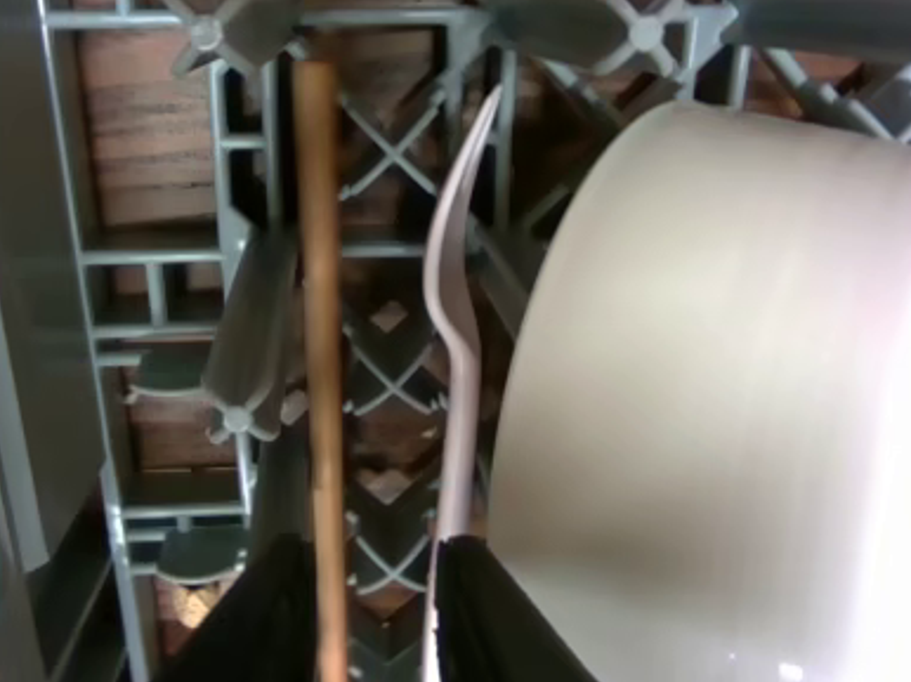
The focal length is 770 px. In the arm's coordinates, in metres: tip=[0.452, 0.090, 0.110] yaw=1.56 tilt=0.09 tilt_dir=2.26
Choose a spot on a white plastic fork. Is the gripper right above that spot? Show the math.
White plastic fork: at (461, 329)
Spot straight below the gripper: (347, 304)
Offset right in the picture ≈ 0.024 m
Offset up in the picture ≈ -0.001 m
Picture right, in the arm's axes = (cos(yaw), sin(yaw)) = (cos(1.56), sin(1.56)) = (0.011, 1.000)
Picture up, in the arm's axes = (-sin(yaw), cos(yaw)) = (-1.000, 0.011)
Move = offset right · picture right + offset up · picture up = 0.024 · (0.011, 1.000) + (-0.001) · (-1.000, 0.011) = (0.001, 0.024) m
Goal = tip + move = (0.452, 0.090) + (0.001, 0.024) = (0.453, 0.114) m
Length of the move = √(0.001² + 0.024²) = 0.024 m
Lined up (within 0.02 m)? 0.024 ≥ 0.02, so no
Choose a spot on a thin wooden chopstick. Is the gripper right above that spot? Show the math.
Thin wooden chopstick: at (315, 71)
Spot straight below the gripper: (347, 304)
Offset right in the picture ≈ -0.007 m
Offset up in the picture ≈ 0.052 m
Picture right, in the arm's axes = (cos(yaw), sin(yaw)) = (cos(1.56), sin(1.56)) = (0.011, 1.000)
Picture up, in the arm's axes = (-sin(yaw), cos(yaw)) = (-1.000, 0.011)
Move = offset right · picture right + offset up · picture up = -0.007 · (0.011, 1.000) + 0.052 · (-1.000, 0.011) = (-0.052, -0.006) m
Goal = tip + move = (0.452, 0.090) + (-0.052, -0.006) = (0.400, 0.084) m
Length of the move = √((-0.052)² + (-0.006)²) = 0.052 m
Lined up (within 0.02 m)? 0.052 ≥ 0.02, so no
